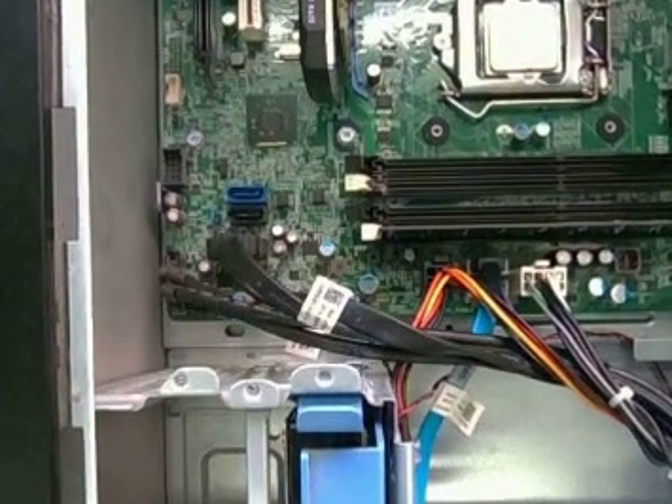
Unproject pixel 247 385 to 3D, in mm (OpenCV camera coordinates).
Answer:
(-22, 33, 185)

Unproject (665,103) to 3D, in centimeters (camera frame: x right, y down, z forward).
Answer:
(14.3, -6.4, 33.0)

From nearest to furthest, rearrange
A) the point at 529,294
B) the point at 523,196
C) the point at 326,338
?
the point at 326,338
the point at 529,294
the point at 523,196

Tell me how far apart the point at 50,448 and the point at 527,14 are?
0.264 meters

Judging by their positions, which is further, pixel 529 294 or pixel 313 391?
pixel 529 294

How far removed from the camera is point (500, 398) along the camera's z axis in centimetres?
34.0

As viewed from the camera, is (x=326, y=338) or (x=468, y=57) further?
(x=468, y=57)

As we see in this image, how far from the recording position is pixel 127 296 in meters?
0.288

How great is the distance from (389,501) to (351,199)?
16.3 cm

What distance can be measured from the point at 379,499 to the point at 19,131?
12.3 centimetres

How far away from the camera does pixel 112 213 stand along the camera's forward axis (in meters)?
0.275

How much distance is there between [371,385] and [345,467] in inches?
1.08

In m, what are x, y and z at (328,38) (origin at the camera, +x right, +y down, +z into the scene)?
(-0.003, -0.073, 0.267)

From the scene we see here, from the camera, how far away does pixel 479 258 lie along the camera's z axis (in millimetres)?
322

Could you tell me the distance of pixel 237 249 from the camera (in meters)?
0.278

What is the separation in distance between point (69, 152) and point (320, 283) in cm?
9.9

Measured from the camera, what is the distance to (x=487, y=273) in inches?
11.67

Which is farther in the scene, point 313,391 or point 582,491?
point 582,491

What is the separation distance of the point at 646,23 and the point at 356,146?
5.37 inches

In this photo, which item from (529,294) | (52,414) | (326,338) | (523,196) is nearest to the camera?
(52,414)

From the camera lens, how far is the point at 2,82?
177 mm

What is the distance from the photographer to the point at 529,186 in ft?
1.052

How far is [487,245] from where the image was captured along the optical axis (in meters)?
0.323
